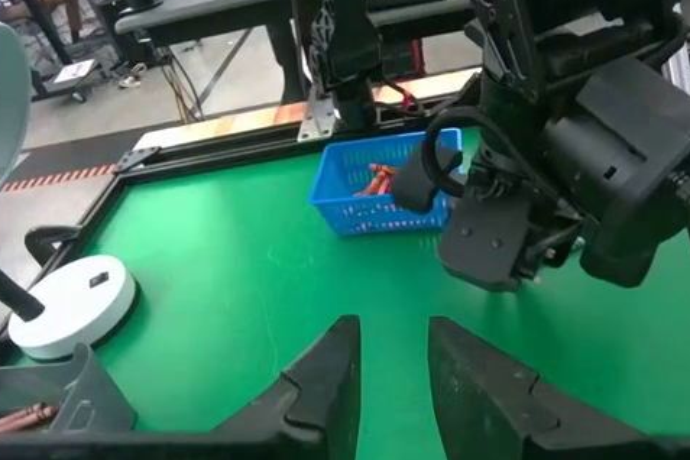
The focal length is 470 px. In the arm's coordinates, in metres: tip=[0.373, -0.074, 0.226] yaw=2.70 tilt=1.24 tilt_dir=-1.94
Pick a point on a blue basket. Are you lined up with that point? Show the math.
Blue basket: pixel (359, 214)
Spot straight below the gripper: below the picture
Gap right in the picture ~ -0.040 m
Gap up in the picture ~ 0.321 m
Picture right, in the arm's axes = (cos(yaw), sin(yaw)) = (cos(2.70), sin(2.70)) = (-0.904, 0.427)
Picture up, in the arm's axes = (-sin(yaw), cos(yaw)) = (-0.427, -0.904)
Move = gap right * picture right + gap up * picture up = -0.040 * (-0.904, 0.427) + 0.321 * (-0.427, -0.904) = (-0.101, -0.307) m
Target = tip + move = (0.373, -0.074) + (-0.101, -0.307) = (0.272, -0.381) m
Distance to move = sqrt((-0.101)**2 + (-0.307)**2) = 0.323 m
Lined up (within 0.02 m)? 0.323 >= 0.02, so no
